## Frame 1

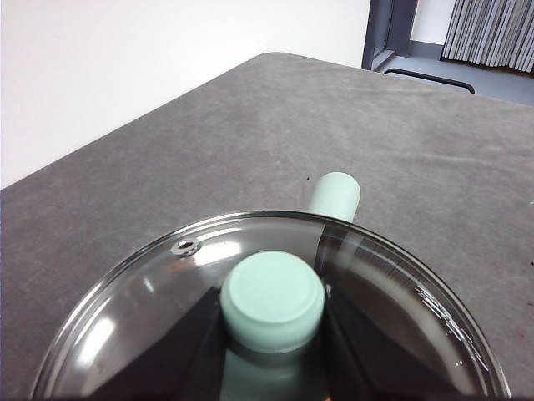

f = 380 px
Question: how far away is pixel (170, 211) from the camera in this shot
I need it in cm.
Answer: 41.3

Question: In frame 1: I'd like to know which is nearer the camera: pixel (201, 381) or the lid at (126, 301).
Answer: pixel (201, 381)

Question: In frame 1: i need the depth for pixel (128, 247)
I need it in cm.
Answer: 37.2

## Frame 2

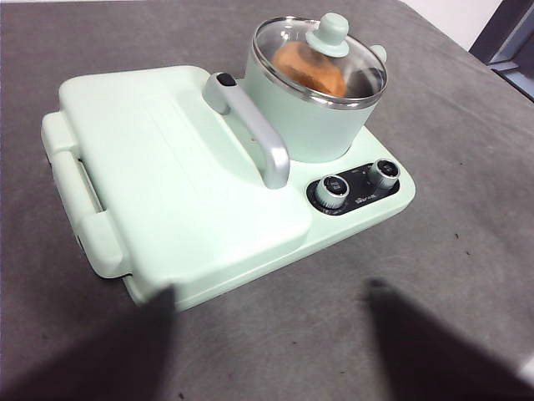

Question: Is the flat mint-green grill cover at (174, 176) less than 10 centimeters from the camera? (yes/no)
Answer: No.

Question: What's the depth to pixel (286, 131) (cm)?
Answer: 40.8

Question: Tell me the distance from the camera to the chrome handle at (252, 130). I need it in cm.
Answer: 34.8

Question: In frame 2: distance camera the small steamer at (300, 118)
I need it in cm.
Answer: 39.0

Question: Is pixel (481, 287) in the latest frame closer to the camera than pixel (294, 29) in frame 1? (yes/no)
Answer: Yes.

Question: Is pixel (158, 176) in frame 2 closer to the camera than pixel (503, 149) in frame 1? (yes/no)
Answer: Yes.

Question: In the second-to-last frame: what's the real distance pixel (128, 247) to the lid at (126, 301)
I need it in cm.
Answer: 23.7

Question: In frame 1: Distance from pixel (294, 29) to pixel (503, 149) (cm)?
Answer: 56.5

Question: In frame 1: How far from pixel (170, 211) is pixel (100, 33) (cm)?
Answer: 25.9

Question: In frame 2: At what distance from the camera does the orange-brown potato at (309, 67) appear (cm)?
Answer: 41.5

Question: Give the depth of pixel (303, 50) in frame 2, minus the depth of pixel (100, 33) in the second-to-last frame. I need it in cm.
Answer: -6.6

